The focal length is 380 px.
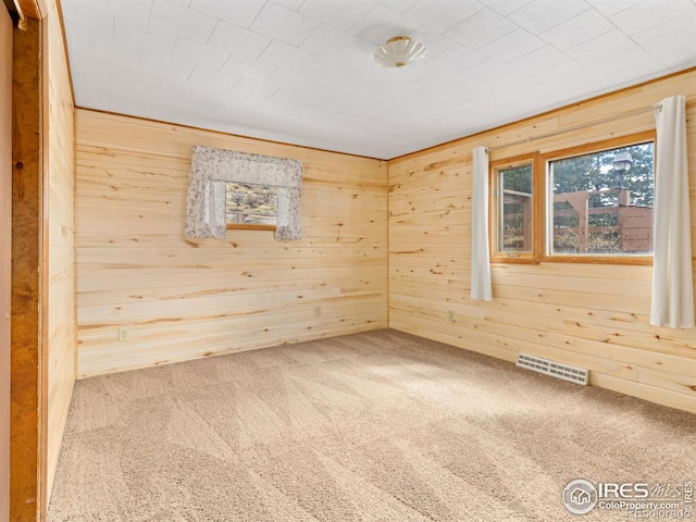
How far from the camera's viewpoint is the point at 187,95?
2.87m

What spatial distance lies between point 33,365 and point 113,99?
239cm

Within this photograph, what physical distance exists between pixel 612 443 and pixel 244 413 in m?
2.18

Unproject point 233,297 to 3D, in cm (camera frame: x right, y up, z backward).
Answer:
(-116, -37, -388)

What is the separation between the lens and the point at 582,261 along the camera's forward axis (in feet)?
9.93

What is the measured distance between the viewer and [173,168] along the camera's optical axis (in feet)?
11.6

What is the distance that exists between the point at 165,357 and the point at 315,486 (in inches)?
91.7

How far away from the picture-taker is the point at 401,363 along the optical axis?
354cm

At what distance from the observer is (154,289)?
136 inches

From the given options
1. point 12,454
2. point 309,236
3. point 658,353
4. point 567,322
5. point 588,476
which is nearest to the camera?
point 12,454

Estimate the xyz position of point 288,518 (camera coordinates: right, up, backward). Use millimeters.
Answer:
(-241, -1045, -1556)

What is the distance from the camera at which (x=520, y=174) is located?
354 cm

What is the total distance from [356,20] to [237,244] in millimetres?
2498

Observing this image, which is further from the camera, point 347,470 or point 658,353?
point 658,353

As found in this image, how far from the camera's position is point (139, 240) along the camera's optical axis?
338cm

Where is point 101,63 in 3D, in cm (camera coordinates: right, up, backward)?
(-154, 123, -239)

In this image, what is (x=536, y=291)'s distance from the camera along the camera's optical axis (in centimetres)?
335

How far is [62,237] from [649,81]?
385 cm

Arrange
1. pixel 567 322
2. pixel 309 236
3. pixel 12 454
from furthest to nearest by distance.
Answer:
pixel 309 236, pixel 567 322, pixel 12 454

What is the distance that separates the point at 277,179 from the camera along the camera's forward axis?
4023mm

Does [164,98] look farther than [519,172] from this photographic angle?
No

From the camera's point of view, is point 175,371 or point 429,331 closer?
point 175,371

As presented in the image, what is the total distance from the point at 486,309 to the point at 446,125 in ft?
5.92
